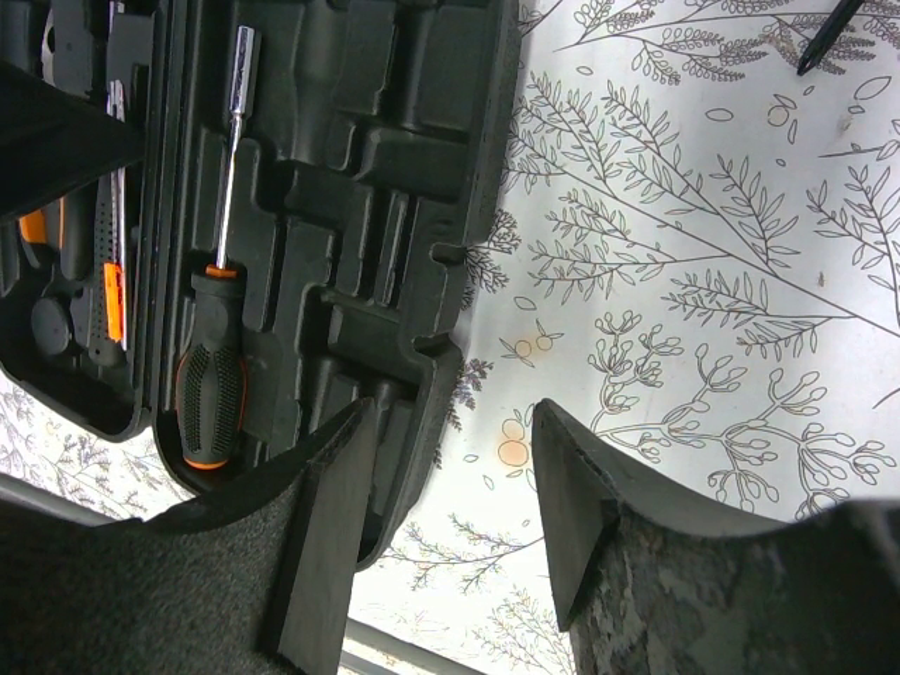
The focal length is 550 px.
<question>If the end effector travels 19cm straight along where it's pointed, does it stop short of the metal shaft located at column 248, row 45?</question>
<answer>no</answer>
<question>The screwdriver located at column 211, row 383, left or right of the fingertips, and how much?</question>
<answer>It comes to 10.9cm to the left.</answer>
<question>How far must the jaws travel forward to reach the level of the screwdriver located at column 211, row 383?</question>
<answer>Approx. 6.3cm.</answer>
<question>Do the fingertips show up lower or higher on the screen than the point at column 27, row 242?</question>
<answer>In the 2D image, the fingertips appear lower than the point at column 27, row 242.</answer>
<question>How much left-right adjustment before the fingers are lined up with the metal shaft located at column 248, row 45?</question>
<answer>Just about 8.4cm to the left.</answer>
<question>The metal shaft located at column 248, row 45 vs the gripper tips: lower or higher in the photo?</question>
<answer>The metal shaft located at column 248, row 45 is higher in the photo.</answer>
